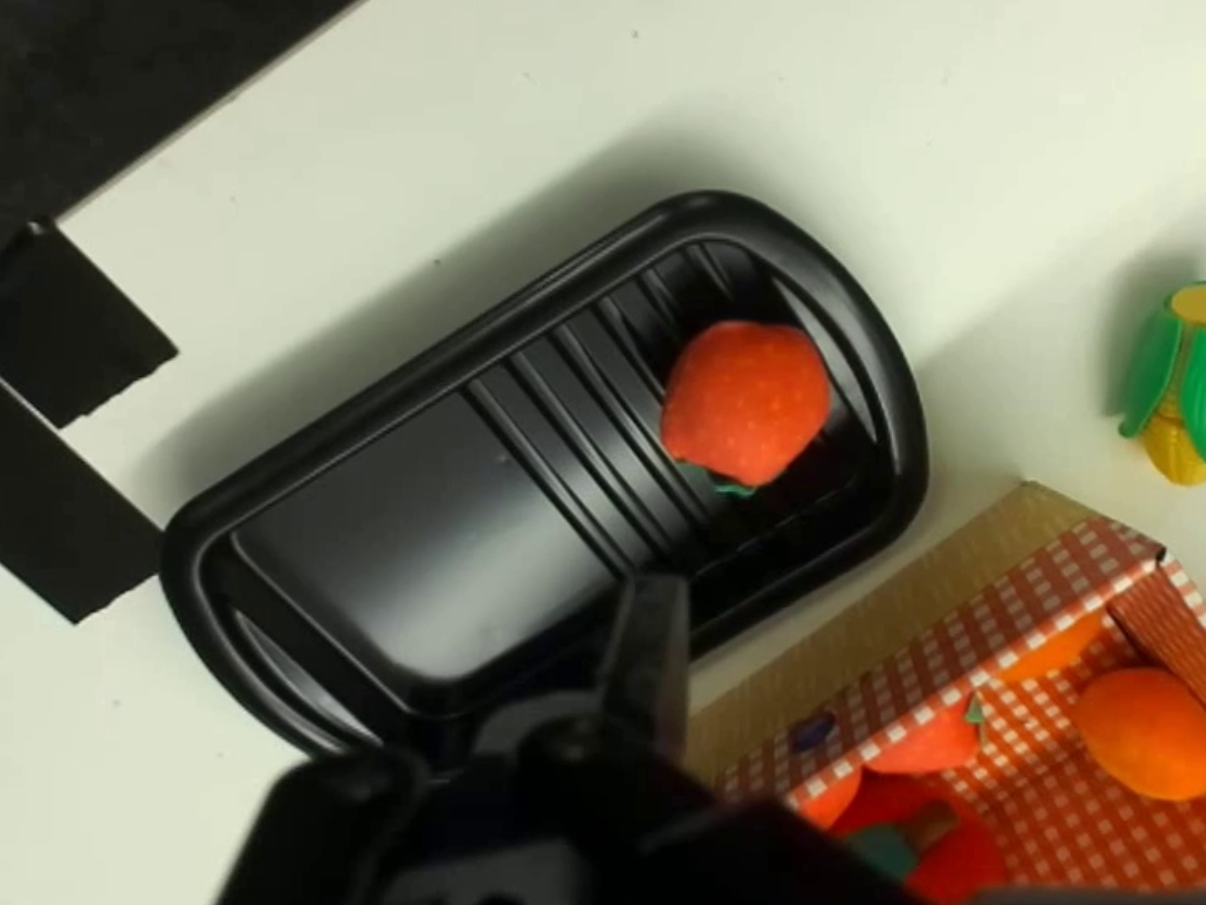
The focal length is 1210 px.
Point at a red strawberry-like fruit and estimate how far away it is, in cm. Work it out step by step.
Location: (748, 401)
Endpoints: (701, 469), (793, 328)
Apparent span = √((793 − 701)² + (469 − 328)²) = 168 px
Real span ≈ 5.4 cm
Distance = focal length × real span ÷ apparent span = 1210 × 5.4 ÷ 168 = 38.9 cm
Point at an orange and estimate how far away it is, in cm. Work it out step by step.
Location: (1153, 733)
Endpoints: (1098, 675), (1205, 795)
Apparent span = √((1205 − 1098)² + (795 − 675)²) = 161 px
Real span ≈ 6.0 cm
Distance = focal length × real span ÷ apparent span = 1210 × 6.0 ÷ 161 = 45.1 cm
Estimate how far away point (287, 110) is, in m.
0.359
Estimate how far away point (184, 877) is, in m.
0.494
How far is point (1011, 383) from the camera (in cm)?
44.6
